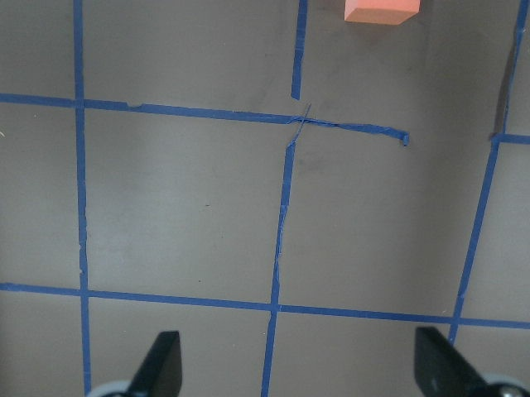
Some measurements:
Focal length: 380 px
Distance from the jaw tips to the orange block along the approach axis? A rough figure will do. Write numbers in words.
Twenty-three centimetres.
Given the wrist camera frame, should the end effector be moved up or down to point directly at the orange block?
Up.
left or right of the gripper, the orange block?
Right.
